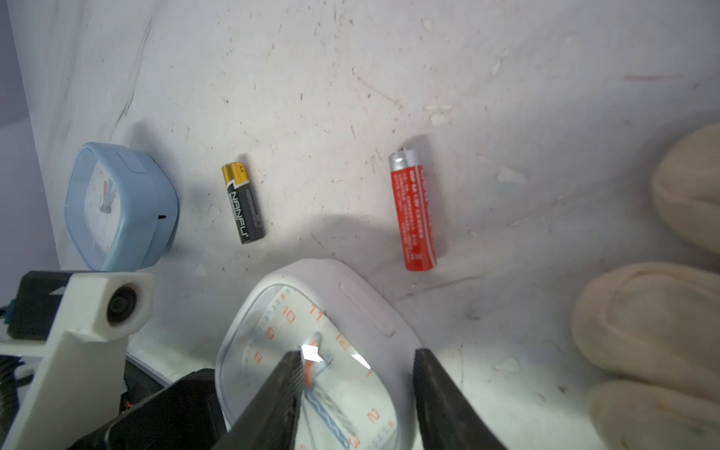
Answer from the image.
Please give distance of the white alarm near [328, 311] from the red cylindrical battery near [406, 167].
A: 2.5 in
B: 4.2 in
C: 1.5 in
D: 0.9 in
A
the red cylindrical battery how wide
0.5 in.
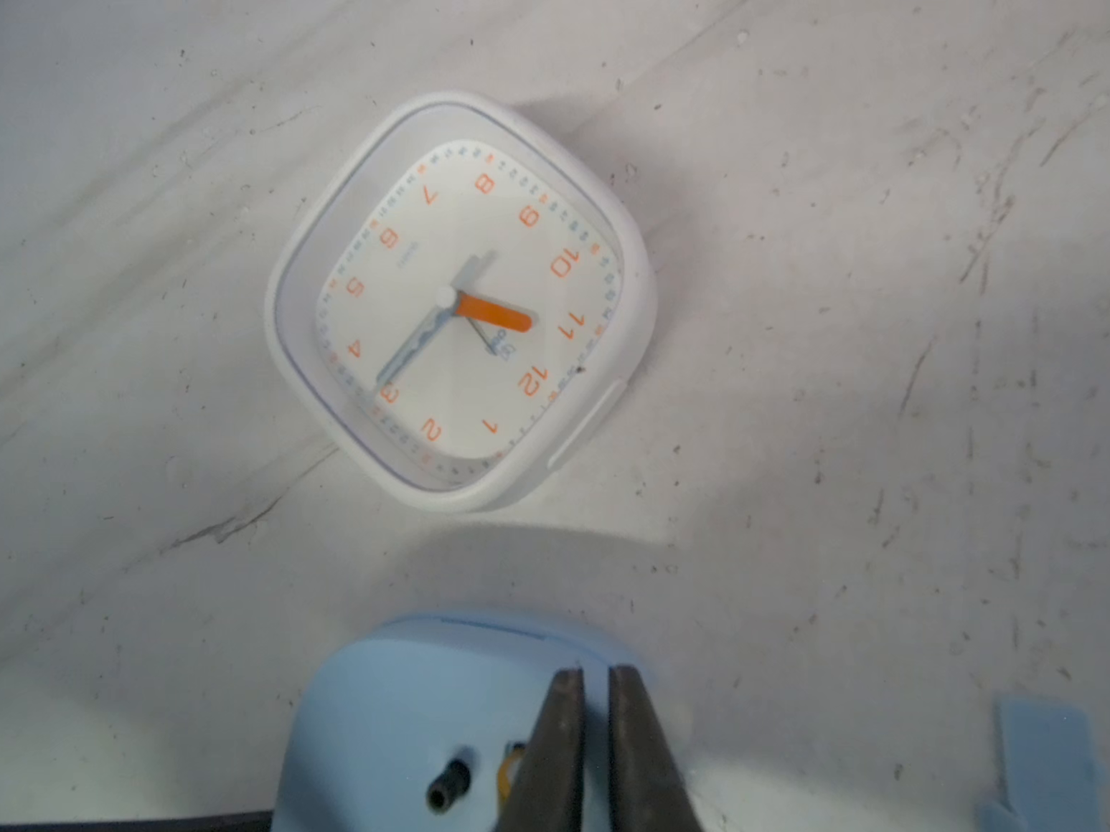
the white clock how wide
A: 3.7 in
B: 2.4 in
A
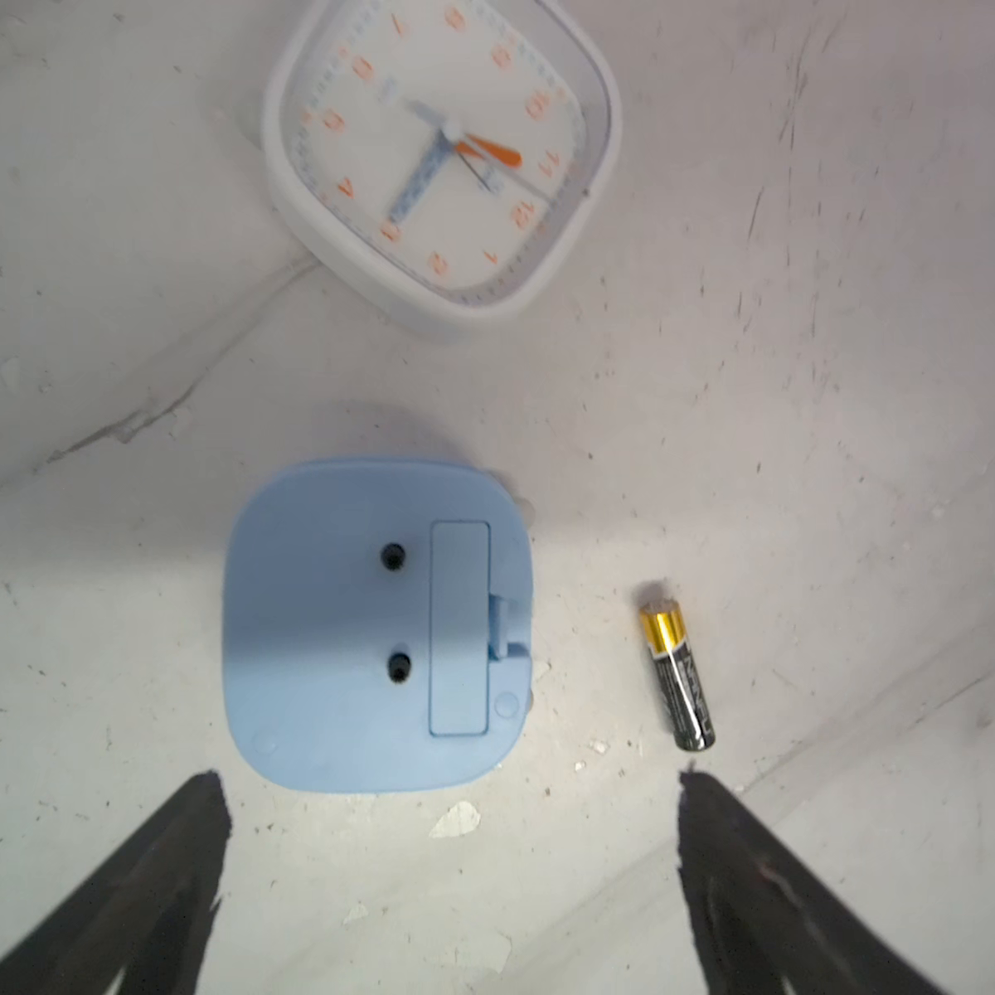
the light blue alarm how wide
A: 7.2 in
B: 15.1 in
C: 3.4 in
C
